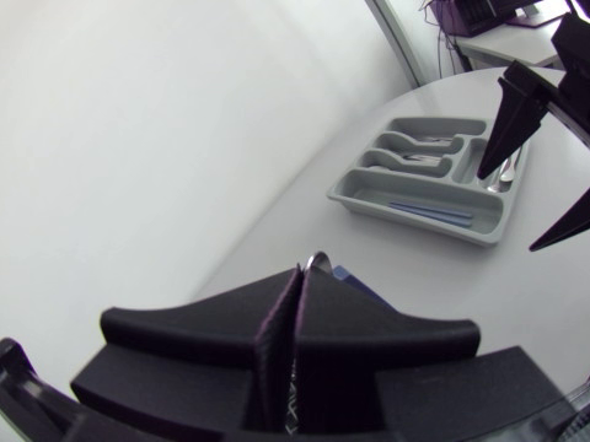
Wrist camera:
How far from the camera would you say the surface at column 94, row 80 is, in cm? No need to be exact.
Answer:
49 centimetres
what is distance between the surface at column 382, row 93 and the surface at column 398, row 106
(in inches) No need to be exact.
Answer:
12 inches
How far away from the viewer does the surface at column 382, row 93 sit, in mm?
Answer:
1048 millimetres
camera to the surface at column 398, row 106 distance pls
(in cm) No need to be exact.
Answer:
79 centimetres
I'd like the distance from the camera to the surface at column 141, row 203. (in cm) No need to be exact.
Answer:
63 centimetres
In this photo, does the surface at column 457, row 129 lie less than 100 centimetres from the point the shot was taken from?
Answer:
yes
